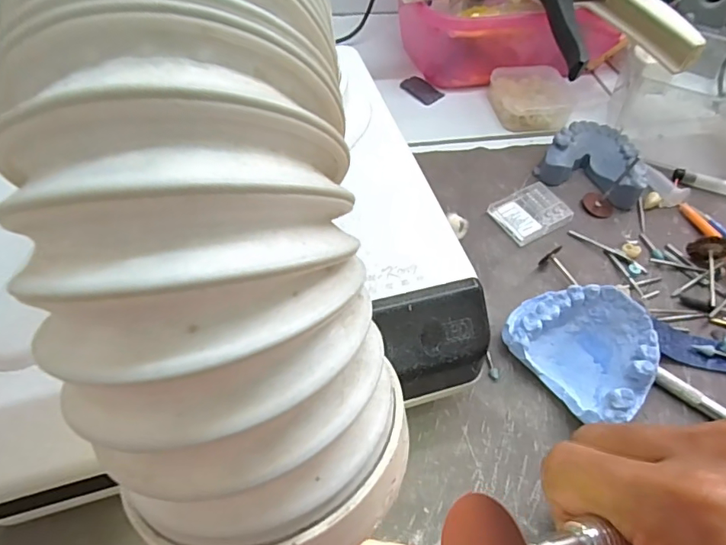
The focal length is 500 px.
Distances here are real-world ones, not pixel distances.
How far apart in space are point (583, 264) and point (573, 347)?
0.222ft

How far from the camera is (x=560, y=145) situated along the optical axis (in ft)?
1.077

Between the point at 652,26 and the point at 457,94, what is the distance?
14.2cm

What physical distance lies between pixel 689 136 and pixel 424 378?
31.2 cm

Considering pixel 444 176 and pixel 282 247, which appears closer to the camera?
pixel 282 247

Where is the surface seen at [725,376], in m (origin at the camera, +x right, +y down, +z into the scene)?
(0.191, 0.055, 0.252)

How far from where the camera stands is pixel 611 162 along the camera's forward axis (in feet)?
1.090

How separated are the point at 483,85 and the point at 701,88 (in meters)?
0.201

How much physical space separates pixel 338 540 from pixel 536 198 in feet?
0.883

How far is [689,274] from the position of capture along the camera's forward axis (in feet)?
0.952

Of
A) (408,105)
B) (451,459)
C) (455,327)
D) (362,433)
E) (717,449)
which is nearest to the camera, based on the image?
(362,433)

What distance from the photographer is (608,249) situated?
0.299 meters

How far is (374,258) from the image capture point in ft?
0.671

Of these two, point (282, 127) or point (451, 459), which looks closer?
point (282, 127)

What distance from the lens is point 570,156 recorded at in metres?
0.332

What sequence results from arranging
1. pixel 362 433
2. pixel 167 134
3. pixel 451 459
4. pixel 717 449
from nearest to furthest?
pixel 167 134, pixel 362 433, pixel 717 449, pixel 451 459

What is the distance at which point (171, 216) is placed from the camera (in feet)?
0.227

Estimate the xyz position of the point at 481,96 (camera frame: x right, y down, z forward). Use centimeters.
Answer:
(9.5, -14.0, 39.6)

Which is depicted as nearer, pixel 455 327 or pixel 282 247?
pixel 282 247

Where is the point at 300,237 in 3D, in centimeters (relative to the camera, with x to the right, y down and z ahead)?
(-1.0, -0.6, 8.0)

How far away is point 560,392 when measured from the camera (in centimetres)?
23.6

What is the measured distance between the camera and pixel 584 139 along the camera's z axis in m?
0.340

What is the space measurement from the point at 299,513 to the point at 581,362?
0.195 m
